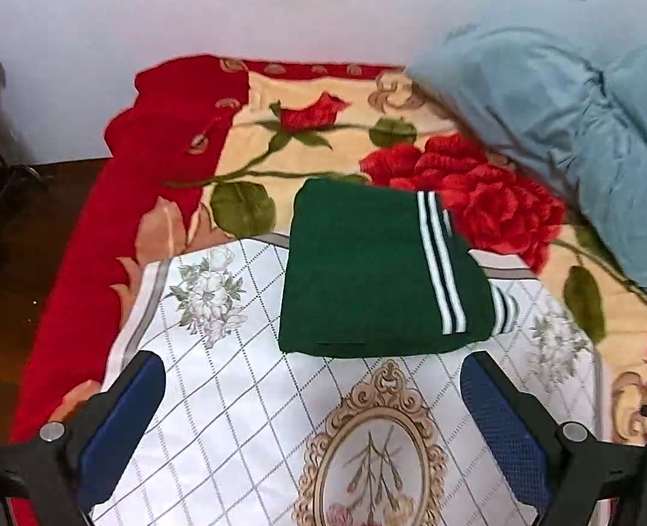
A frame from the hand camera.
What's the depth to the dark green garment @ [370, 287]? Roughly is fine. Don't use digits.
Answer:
Five hundred twenty-two millimetres.
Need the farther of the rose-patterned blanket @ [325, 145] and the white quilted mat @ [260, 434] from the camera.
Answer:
The rose-patterned blanket.
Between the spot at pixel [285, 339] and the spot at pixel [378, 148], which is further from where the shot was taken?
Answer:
The spot at pixel [378, 148].
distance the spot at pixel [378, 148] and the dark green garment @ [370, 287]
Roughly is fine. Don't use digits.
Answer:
Three hundred sixty-eight millimetres.
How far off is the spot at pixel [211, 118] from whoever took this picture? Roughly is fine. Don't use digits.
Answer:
Seven hundred eighty-five millimetres.
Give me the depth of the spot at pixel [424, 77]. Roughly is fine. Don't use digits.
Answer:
Seven hundred forty millimetres.
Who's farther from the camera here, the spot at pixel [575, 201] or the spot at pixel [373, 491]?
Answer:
The spot at pixel [575, 201].
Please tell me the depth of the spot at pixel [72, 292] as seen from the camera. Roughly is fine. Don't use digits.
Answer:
Five hundred forty-two millimetres.
